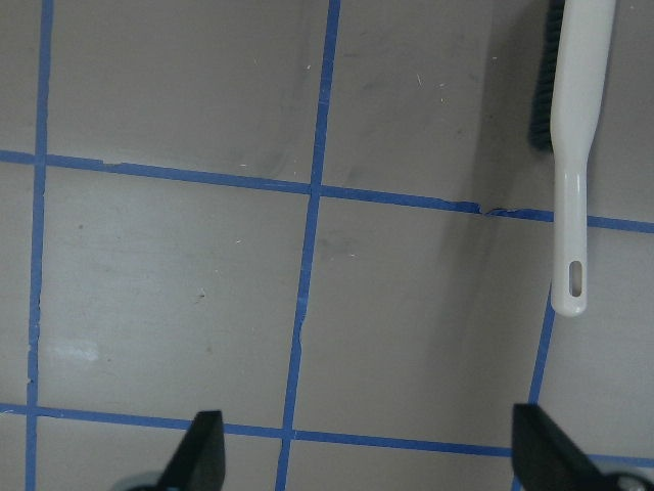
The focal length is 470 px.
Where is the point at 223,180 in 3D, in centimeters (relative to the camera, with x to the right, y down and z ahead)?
(-9.4, -6.0, 42.7)

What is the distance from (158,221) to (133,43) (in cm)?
15.4

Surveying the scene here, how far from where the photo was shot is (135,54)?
1.338 feet

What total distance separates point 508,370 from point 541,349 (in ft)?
0.12

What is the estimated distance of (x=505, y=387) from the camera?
467 mm

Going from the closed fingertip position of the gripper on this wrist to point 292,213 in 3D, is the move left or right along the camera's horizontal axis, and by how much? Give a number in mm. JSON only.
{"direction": "left", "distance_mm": 45}

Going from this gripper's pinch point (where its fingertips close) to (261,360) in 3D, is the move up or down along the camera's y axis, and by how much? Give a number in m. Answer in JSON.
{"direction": "down", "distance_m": 0.050}

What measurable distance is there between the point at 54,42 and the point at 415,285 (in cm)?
38.3

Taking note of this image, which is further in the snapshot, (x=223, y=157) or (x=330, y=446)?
(x=330, y=446)

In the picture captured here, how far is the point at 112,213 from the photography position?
0.43m

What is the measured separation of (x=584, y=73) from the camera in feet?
1.22

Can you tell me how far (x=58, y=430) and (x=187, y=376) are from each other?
5.39 inches

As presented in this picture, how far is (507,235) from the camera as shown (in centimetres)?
44.4

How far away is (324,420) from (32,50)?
425mm

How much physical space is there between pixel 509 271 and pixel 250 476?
322 mm

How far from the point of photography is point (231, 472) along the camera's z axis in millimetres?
470

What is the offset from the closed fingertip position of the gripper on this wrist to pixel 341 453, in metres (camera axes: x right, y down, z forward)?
(0.001, 0.147, 0.310)

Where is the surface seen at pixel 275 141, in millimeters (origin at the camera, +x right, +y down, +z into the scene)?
(-47, -94, 424)

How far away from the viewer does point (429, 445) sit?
47.3cm

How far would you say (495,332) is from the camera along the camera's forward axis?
1.502 ft

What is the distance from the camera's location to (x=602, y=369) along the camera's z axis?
0.47 metres

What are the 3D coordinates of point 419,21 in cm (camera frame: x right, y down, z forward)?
(8.0, -19.6, 41.3)

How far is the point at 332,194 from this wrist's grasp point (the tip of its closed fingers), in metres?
0.29

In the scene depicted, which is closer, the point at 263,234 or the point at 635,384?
the point at 263,234

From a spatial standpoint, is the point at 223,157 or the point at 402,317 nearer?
the point at 223,157
